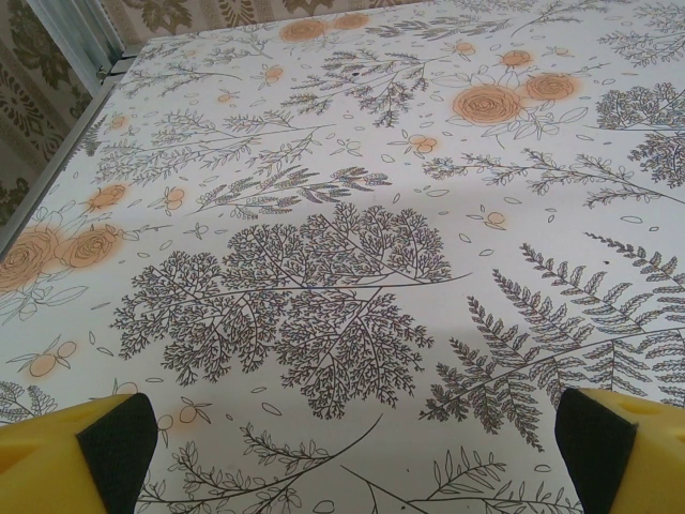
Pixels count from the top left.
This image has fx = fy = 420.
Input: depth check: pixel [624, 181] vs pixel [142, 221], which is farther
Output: Pixel [142, 221].
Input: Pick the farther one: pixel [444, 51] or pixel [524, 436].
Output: Pixel [444, 51].
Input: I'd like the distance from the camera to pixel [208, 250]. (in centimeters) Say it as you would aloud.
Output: Twenty-one centimetres.
